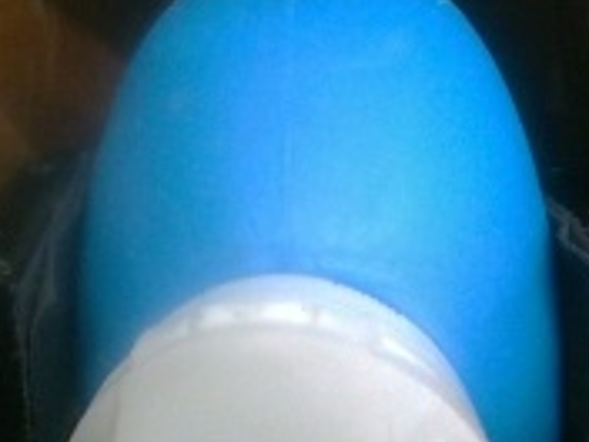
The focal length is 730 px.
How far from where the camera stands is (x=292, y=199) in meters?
0.07

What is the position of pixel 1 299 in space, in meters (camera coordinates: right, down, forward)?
(-0.028, 0.007, 0.067)

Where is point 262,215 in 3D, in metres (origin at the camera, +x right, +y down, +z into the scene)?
(-0.003, -0.001, 0.074)

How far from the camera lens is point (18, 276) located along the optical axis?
0.07 metres

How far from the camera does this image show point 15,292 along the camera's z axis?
2.67 inches

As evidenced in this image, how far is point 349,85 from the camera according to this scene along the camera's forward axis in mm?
81

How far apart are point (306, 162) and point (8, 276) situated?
0.03m

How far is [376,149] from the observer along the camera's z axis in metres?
0.08

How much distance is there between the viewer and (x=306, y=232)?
0.07 metres

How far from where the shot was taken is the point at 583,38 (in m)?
0.11

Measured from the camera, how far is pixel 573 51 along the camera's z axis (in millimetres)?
97

